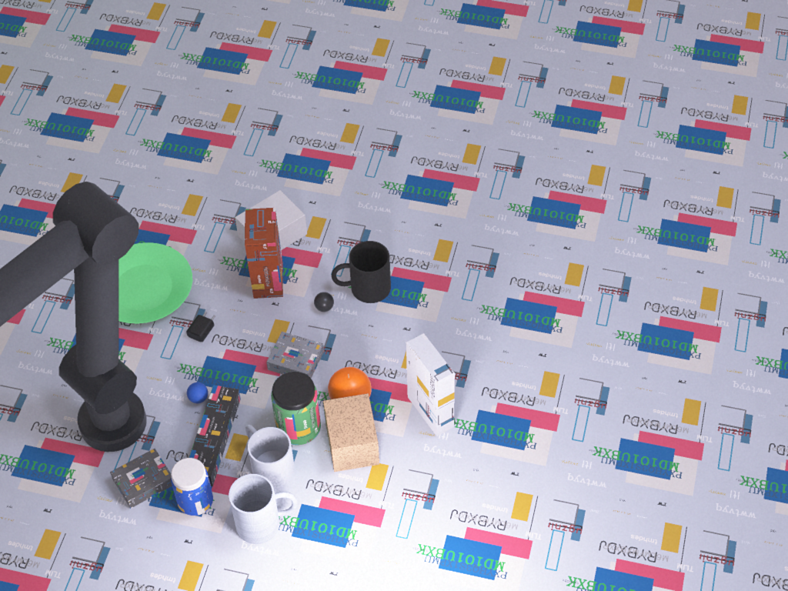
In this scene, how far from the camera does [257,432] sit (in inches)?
105.90

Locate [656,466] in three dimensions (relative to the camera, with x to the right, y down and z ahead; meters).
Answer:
(0.472, 0.308, 2.722)

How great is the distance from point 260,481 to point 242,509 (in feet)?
0.290

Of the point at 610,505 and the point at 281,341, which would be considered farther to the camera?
the point at 281,341

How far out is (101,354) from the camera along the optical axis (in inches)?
101.67

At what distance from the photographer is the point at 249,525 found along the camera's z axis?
2595mm

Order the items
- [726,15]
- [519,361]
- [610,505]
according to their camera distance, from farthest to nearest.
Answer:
[726,15], [519,361], [610,505]

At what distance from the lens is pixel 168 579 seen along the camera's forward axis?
8.568 ft

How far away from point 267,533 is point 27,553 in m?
0.424

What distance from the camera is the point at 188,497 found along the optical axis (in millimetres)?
2625

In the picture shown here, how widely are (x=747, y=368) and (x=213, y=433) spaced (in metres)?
1.004

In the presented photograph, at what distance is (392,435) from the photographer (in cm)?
277.3

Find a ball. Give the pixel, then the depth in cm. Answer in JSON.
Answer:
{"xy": [324, 302], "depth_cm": 291.4}

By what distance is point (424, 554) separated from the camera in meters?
2.629

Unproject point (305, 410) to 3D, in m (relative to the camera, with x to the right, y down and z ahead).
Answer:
(-0.157, 0.204, 2.677)

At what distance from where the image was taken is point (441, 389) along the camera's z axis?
2.652 m

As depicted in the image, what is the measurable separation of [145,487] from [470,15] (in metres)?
1.371

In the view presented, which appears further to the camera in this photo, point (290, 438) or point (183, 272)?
point (183, 272)

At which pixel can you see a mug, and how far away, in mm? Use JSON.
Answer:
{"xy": [257, 508], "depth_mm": 2686}
